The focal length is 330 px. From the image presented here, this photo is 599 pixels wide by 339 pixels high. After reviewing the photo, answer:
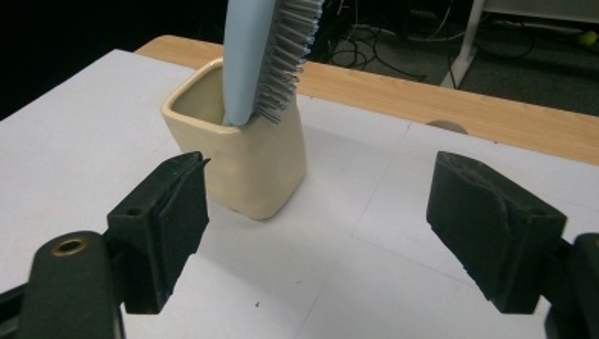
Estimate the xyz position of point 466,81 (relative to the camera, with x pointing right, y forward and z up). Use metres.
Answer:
(0.730, 1.456, 0.384)

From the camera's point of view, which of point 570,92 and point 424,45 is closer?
point 570,92

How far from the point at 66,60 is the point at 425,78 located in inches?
54.89

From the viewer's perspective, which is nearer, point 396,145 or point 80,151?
point 396,145

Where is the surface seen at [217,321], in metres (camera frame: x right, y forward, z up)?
(-0.058, 0.237, -0.109)

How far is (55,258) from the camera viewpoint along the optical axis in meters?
0.059

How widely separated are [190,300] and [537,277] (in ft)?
0.772

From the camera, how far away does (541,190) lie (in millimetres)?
274

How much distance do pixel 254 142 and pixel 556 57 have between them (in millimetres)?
1812

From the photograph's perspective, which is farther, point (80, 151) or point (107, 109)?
point (107, 109)

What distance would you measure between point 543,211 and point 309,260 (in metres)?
0.205

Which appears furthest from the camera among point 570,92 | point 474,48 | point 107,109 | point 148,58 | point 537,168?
point 474,48

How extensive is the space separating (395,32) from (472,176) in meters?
1.827

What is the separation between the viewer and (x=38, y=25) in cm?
99.2

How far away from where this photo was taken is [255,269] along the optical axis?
0.259 m

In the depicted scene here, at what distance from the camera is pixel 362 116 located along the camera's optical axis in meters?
0.365

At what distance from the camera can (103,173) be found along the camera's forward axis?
1.171 feet

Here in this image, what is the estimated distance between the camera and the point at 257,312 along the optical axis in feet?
0.779

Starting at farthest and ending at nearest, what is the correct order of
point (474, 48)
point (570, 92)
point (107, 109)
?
point (474, 48)
point (570, 92)
point (107, 109)

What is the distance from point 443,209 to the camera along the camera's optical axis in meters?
0.094

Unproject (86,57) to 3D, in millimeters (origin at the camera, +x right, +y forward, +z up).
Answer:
(-761, 1153, 401)

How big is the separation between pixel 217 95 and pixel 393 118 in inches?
7.32

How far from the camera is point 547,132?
13.46 inches
